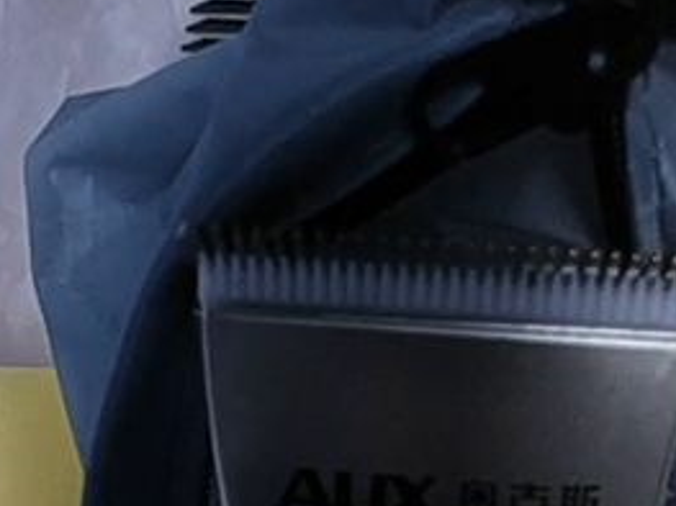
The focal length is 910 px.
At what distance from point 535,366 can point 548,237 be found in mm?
13

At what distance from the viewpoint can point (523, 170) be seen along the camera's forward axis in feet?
0.242

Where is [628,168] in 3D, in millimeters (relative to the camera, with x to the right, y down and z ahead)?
(24, -7, 71)

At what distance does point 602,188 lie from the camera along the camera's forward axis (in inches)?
2.84

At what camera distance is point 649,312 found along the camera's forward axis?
0.214 ft

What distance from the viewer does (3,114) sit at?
0.808 ft

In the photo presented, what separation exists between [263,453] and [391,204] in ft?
0.075

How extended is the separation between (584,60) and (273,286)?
2.9 cm

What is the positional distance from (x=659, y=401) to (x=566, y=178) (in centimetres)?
2.0

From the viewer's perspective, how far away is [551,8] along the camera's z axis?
65mm

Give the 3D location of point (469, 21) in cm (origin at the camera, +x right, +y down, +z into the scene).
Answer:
(1.0, -1.8, 6.7)

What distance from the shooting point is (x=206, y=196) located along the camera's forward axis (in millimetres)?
77

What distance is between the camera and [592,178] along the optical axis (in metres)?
0.072

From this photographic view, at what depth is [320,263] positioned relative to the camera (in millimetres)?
68

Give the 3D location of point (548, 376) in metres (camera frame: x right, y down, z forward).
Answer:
(0.016, 0.009, 0.067)

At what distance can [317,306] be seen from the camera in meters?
0.069

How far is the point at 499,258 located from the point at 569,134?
0.043 feet
